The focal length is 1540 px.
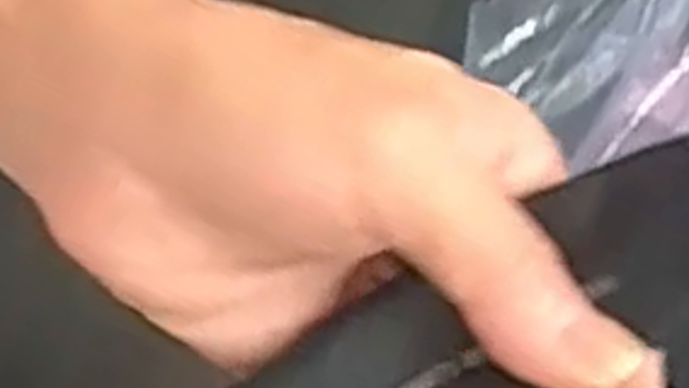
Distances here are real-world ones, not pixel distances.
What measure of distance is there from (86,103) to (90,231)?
0.025 m

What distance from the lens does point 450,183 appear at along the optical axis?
271 millimetres

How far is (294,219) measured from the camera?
276 millimetres

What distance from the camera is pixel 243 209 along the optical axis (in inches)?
10.99

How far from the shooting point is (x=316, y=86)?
274 millimetres

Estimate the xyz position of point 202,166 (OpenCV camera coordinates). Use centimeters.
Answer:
(-2.5, -0.5, 28.0)

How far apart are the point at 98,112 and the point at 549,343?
0.303ft

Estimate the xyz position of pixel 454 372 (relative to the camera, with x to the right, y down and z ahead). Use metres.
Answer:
(0.021, 0.033, 0.288)

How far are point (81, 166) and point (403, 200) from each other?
2.49 inches

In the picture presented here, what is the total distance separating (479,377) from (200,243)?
5.8 cm

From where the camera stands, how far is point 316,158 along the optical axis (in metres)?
0.270

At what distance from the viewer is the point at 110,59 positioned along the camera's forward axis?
286 mm

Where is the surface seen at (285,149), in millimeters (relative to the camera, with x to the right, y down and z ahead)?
(-10, -8, 272)

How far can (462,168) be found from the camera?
0.899ft

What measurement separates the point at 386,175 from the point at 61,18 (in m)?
0.072

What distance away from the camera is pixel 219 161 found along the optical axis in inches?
10.92

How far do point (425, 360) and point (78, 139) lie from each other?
0.250 ft

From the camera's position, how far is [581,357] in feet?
0.877
